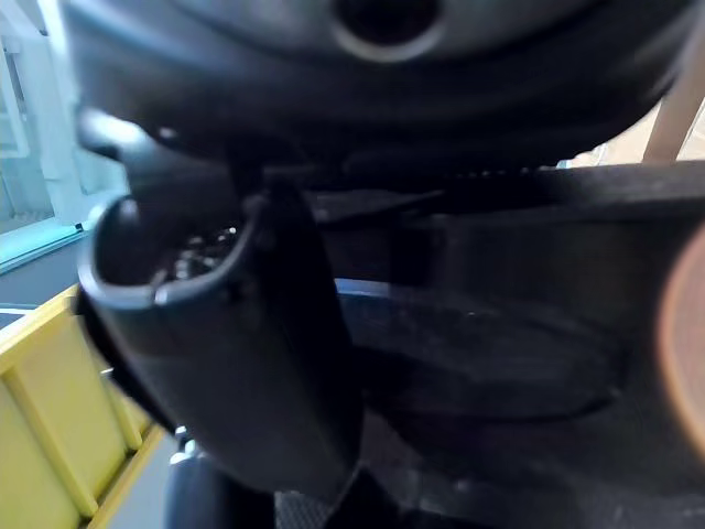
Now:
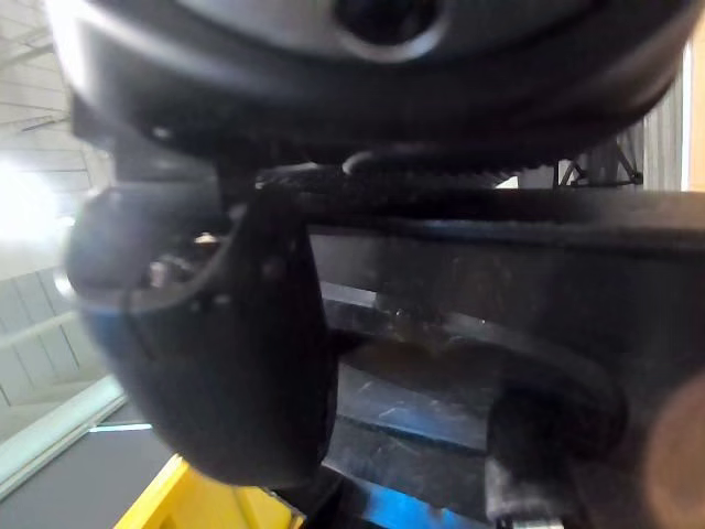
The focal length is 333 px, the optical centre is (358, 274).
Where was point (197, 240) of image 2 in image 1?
moved
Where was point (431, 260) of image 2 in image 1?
moved
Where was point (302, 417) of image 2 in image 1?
on the gripper
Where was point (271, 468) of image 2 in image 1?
on the gripper
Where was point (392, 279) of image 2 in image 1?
moved
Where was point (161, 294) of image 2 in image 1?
moved
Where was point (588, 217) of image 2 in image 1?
on the gripper
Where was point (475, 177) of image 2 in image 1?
on the gripper
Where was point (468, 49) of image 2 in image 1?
on the gripper
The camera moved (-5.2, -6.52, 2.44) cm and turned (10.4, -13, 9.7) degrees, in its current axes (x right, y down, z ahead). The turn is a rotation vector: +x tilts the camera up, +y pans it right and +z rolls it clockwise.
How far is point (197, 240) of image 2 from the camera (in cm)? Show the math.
Match in image 1: it moved, so can't triangulate
Depth ≈ 5.2 cm
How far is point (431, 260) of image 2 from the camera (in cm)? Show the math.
Match in image 1: it moved, so can't triangulate
Depth ≈ 6.8 cm
